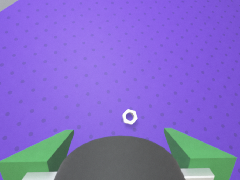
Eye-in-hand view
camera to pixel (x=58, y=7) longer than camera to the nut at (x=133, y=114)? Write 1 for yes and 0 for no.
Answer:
1
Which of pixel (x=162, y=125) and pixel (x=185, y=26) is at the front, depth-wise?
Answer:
pixel (x=162, y=125)
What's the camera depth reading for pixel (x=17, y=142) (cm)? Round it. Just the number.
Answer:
18
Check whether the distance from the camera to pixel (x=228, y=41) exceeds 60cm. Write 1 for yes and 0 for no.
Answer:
0
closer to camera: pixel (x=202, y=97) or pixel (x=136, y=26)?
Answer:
pixel (x=202, y=97)
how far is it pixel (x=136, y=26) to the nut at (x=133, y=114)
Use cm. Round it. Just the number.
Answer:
17
